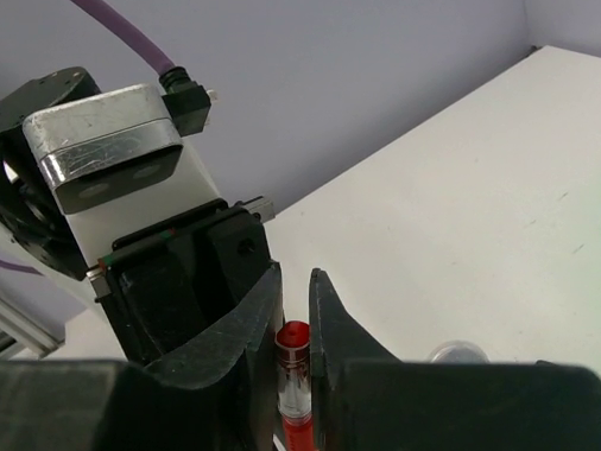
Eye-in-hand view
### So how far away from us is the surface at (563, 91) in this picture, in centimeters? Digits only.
69.6

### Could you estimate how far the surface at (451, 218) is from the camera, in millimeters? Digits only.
609

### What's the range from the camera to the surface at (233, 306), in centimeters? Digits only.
18.5

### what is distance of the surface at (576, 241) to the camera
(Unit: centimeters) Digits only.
50.6

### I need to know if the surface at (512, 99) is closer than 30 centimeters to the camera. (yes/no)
no

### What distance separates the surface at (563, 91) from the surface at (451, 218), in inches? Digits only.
11.7

